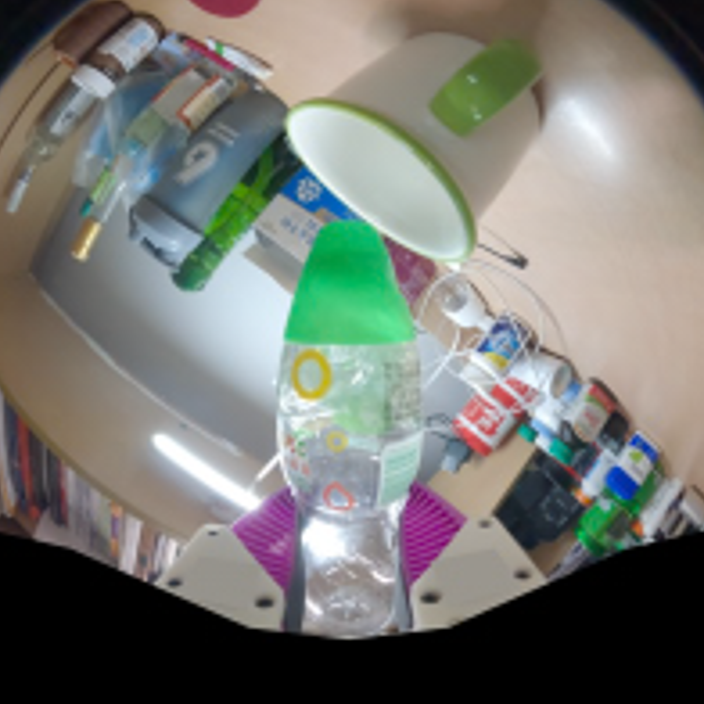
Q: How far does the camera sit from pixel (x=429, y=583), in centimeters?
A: Somewhere near 6.4 cm.
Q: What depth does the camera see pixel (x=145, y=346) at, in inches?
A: The camera is 21.6 in from pixel (x=145, y=346).
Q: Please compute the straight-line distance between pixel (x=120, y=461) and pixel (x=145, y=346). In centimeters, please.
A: 33.6 cm
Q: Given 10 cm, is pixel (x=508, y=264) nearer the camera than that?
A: no
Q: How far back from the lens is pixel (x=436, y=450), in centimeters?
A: Around 73.5 cm.
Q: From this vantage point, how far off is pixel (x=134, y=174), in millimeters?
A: Estimated at 269 mm.
